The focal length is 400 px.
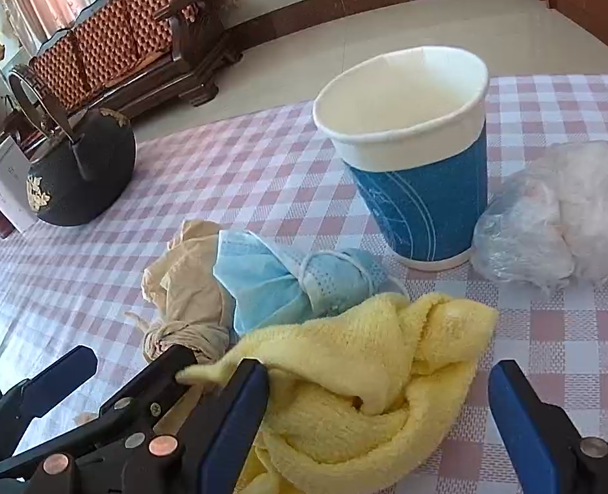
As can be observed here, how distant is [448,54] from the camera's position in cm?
14.7

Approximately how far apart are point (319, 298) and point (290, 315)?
1.4cm

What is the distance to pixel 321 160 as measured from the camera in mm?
284

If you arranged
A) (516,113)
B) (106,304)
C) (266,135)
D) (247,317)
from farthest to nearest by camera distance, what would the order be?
1. (266,135)
2. (106,304)
3. (516,113)
4. (247,317)

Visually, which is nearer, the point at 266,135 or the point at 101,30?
the point at 266,135

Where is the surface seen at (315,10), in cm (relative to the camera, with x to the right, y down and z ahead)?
(1.1, -145.9, 217.0)

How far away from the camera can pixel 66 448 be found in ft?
0.32

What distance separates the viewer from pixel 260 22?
2.27 meters

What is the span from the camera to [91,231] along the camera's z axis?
1.262 ft

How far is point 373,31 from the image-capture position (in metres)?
1.82

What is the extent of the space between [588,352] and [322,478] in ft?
0.36

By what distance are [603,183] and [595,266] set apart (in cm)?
3.2

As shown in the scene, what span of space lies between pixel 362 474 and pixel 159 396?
0.250 ft

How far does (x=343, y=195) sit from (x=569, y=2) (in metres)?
1.80

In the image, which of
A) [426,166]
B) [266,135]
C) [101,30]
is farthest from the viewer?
[101,30]

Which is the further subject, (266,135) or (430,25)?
(430,25)

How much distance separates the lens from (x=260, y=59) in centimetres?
214.0

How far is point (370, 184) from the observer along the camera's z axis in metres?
0.15

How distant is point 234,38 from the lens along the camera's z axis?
2370 millimetres

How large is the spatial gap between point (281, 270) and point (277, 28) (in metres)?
2.55

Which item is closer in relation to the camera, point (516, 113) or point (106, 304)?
point (516, 113)

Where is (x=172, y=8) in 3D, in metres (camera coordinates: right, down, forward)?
(-0.713, -1.182, 1.675)

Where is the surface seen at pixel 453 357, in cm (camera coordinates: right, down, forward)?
(4.9, 3.7, 12.4)
